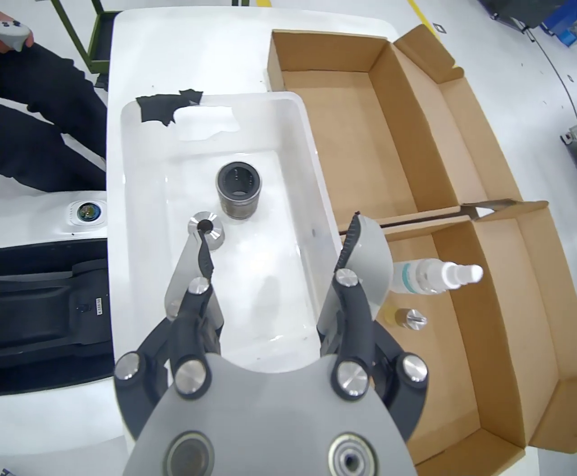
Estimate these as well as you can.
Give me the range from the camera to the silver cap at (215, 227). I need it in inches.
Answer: Maybe 9.6 in.
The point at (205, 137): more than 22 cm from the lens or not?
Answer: Yes.
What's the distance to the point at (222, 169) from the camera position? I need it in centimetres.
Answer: Roughly 24.4 cm.
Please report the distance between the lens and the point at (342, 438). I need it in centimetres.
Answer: Somewhere near 4.6 cm.
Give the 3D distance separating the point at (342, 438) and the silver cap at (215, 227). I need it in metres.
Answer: Around 0.223 m.
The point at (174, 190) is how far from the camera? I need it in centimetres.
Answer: It's roughly 29.6 cm from the lens.
